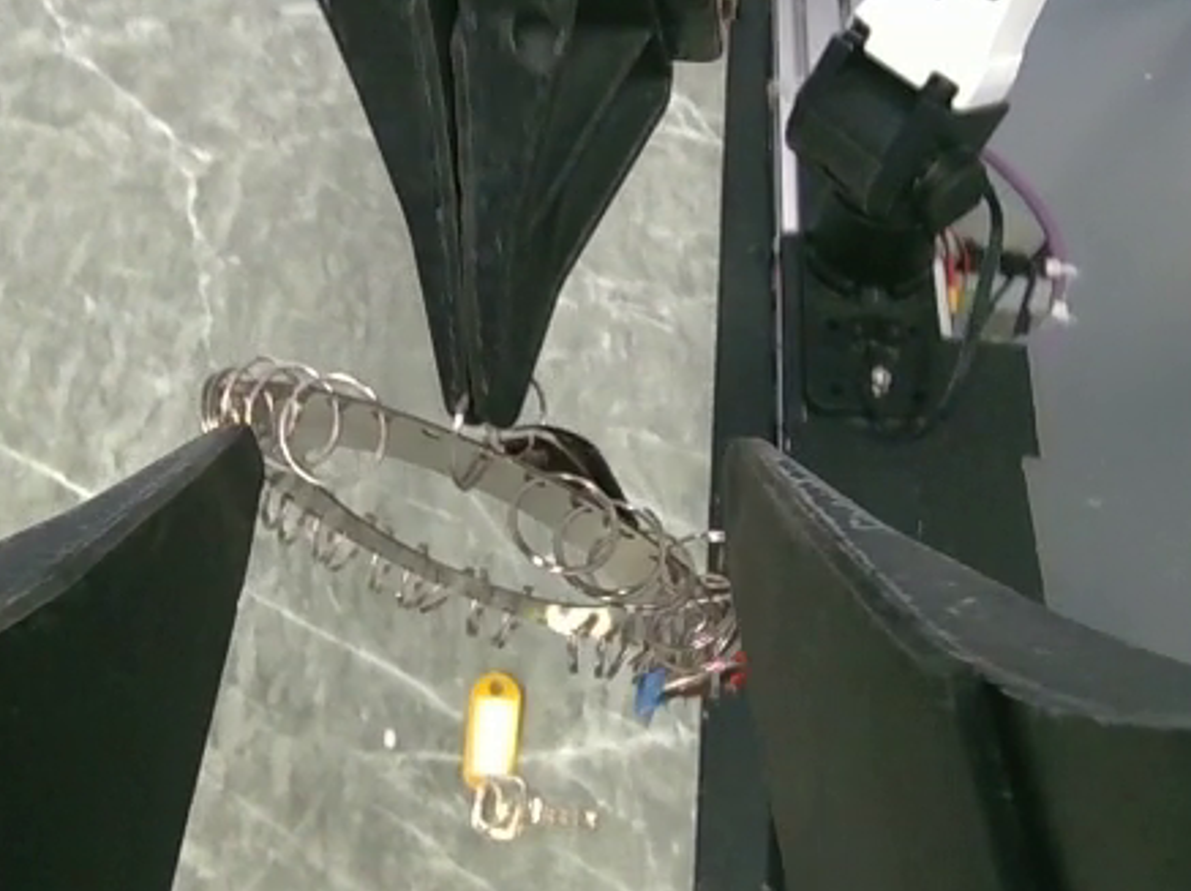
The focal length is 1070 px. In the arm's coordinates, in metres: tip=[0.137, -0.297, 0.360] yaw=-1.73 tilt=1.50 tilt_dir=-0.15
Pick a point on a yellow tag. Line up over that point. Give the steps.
Yellow tag: at (494, 704)
Going straight down, the gripper lands at: (576, 867)
Gap right in the picture ≈ -0.034 m
Gap up in the picture ≈ 0.062 m
Picture right, in the arm's axes = (cos(yaw), sin(yaw)) = (cos(-1.73), sin(-1.73)) = (-0.159, -0.987)
Picture up, in the arm's axes = (-sin(yaw), cos(yaw)) = (0.987, -0.159)
Move = gap right × picture right + gap up × picture up = -0.034 × (-0.159, -0.987) + 0.062 × (0.987, -0.159) = (0.067, 0.024) m
Target = tip + move = (0.137, -0.297) + (0.067, 0.024) = (0.204, -0.273) m
Distance to move = √(0.067² + 0.024²) = 0.071 m
Lined up to begin with (within 0.02 m)? 0.071 ≥ 0.02, so no
